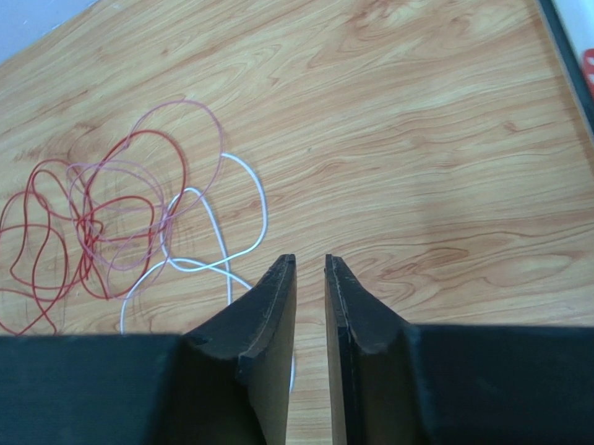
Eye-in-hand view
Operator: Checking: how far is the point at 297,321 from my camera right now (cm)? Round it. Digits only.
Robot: 27
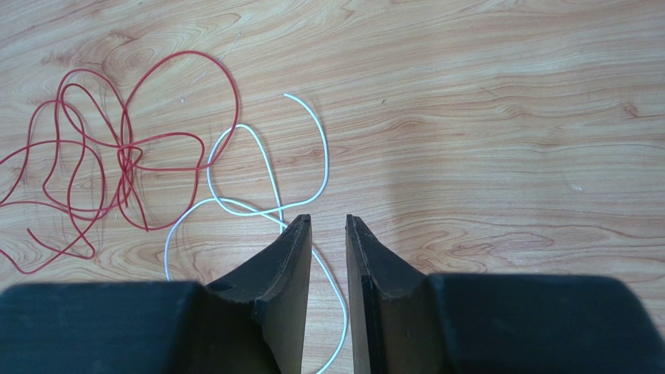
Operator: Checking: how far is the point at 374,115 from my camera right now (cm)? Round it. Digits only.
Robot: 22
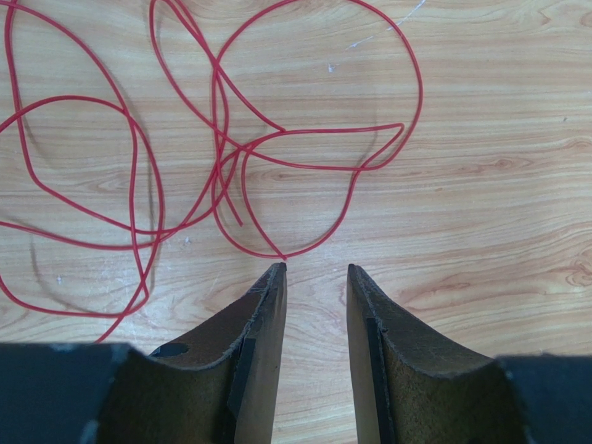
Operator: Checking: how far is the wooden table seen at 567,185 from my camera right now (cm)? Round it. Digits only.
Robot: 26
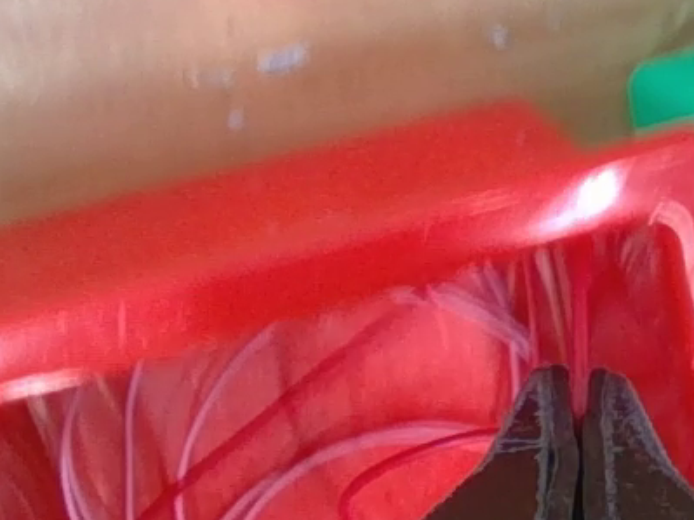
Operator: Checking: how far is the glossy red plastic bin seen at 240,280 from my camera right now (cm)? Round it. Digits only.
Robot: 13
